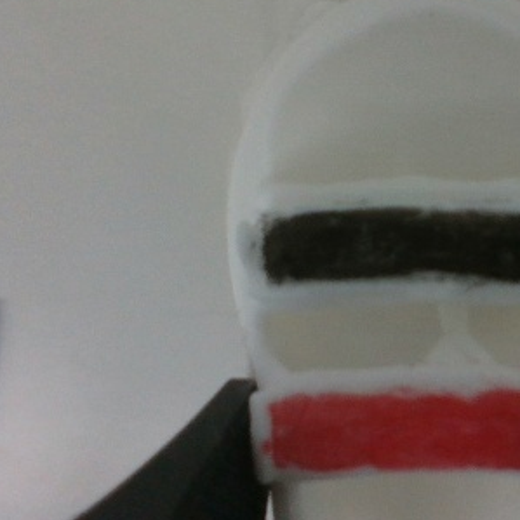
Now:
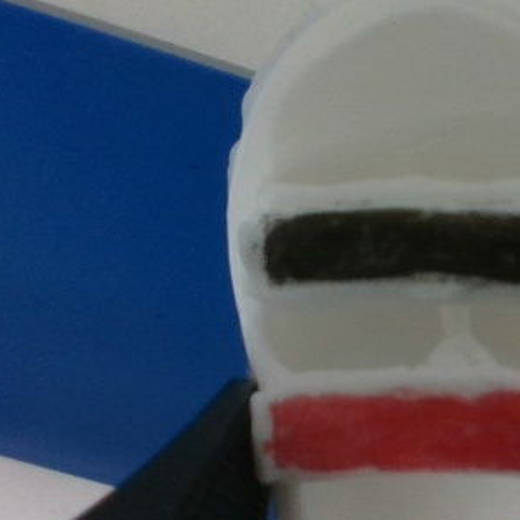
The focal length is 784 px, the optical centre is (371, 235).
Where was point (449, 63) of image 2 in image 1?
moved
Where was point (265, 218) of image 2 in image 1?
moved
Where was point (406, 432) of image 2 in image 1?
moved
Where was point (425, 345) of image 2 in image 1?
moved
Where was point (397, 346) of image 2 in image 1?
moved
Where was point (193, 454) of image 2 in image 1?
on the gripper
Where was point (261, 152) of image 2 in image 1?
moved
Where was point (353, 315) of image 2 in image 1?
moved
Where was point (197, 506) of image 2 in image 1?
on the gripper
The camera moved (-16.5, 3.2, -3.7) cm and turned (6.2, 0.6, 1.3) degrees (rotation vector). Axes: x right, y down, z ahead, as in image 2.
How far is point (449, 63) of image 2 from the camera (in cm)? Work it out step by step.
Same point in image 1: it moved, so can't triangulate
Depth ≈ 9.4 cm
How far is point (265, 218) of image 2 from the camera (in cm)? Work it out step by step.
Same point in image 1: it moved, so can't triangulate
Depth ≈ 9.0 cm
